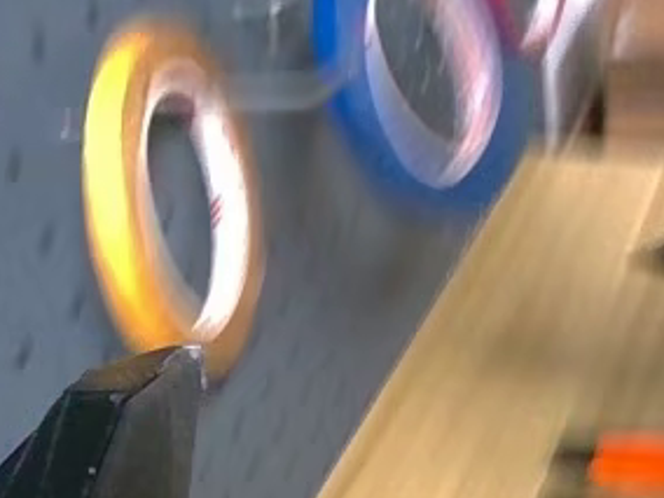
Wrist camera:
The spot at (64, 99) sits 0.259 m from the camera.
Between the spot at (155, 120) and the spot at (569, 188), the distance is 0.343 m.
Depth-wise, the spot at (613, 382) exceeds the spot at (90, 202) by 0.165 m.
